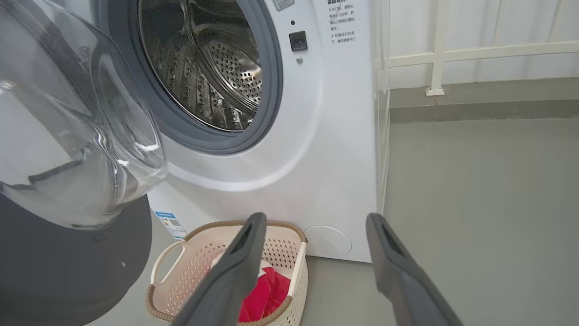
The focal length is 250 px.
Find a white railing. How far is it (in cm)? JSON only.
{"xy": [555, 46], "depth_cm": 95.9}
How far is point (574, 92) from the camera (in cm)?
95.7
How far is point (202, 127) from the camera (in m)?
0.570
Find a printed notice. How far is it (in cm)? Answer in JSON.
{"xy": [336, 12], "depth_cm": 29.5}
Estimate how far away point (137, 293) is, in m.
0.677
